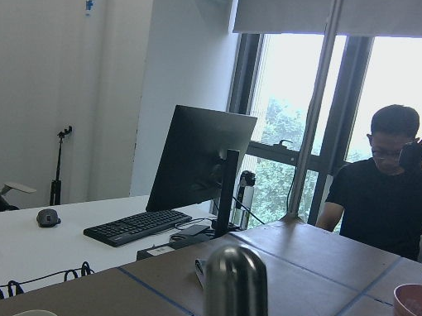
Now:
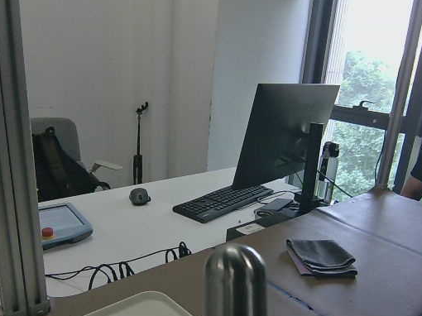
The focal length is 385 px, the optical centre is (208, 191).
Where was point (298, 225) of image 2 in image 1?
[209, 247]
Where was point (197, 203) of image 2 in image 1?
[111, 226]
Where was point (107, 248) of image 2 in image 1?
[1, 270]
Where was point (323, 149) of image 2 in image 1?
[241, 178]
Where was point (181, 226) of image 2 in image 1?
[90, 248]
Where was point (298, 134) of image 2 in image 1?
[215, 160]
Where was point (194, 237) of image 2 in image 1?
[102, 258]
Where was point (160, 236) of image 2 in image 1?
[65, 257]
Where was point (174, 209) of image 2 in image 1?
[84, 232]
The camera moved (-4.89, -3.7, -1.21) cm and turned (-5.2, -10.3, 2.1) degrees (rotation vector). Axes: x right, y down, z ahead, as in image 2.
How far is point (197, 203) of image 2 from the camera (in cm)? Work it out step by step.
In image 1: (111, 226)
Lens distortion: small
Without the rotation = (111, 226) rotated by (5.2, 10.3, -2.1) degrees = (183, 193)
Parallax in x = 183 - 197 = -14 px
Pixels from centre = 183 - 208 = -25 px
Depth = (focal length × move right - pixels from centre × move ahead) / parallax = (385 × (-4.89) - (-25) × (-1.21)) / (-14) = (-1882.65 - 30.25) / (-14) = -1912.9 / (-14) = 136.6 cm
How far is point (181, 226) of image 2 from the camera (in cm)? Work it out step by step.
In image 1: (90, 248)
Lens distortion: small
Without the rotation = (90, 248) rotated by (5.2, 10.3, -2.1) degrees = (165, 214)
Parallax in x = 165 - 181 = -16 px
Pixels from centre = 165 - 208 = -43 px
Depth = (focal length × move right - pixels from centre × move ahead) / parallax = (385 × (-4.89) - (-43) × (-1.21)) / (-16) = (-1882.65 - 52.03) / (-16) = -1934.68 / (-16) = 120.9 cm
